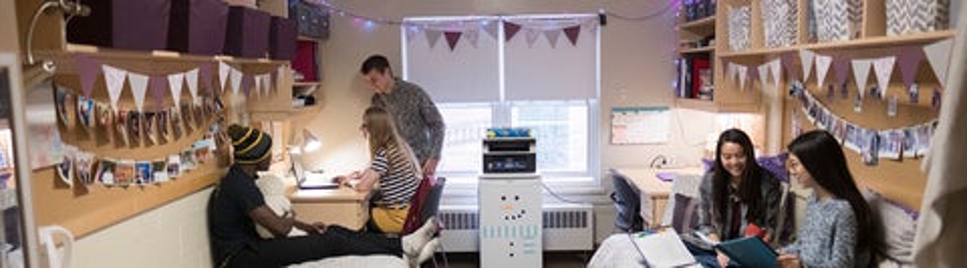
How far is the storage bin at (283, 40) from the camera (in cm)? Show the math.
Edges: (284, 17), (281, 60)
True size ~ 21.0 cm
Size in the image = sqrt((284 - 281)**2 + (60 - 17)**2) = 43 px
Focal length ~ 710 px
Depth = focal length * true size / size in the image = 710 * 21.0 / 43 = 346.7 cm
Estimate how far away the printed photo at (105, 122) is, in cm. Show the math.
Edges: (104, 104), (104, 145)
True size ~ 14.2 cm
Size in the image = 145 - 104 = 41 px
Depth = focal length * true size / size in the image = 710 * 14.2 / 41 = 245.9 cm
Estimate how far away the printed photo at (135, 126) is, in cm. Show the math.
Edges: (134, 111), (133, 147)
True size ~ 13.6 cm
Size in the image = sqrt((134 - 133)**2 + (147 - 111)**2) = 36 px
Depth = focal length * true size / size in the image = 710 * 13.6 / 36 = 268.2 cm
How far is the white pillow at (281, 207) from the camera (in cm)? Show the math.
Edges: (269, 172), (269, 238)
True size ~ 32.0 cm
Size in the image = 238 - 172 = 66 px
Depth = focal length * true size / size in the image = 710 * 32.0 / 66 = 344.2 cm
